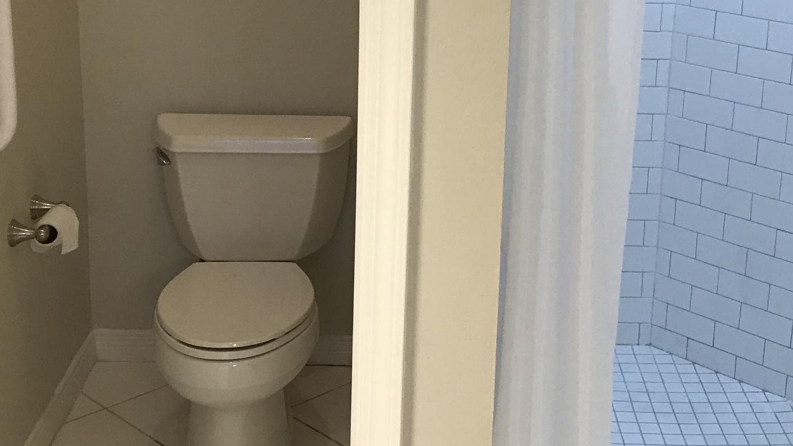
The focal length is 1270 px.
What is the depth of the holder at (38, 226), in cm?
279.1
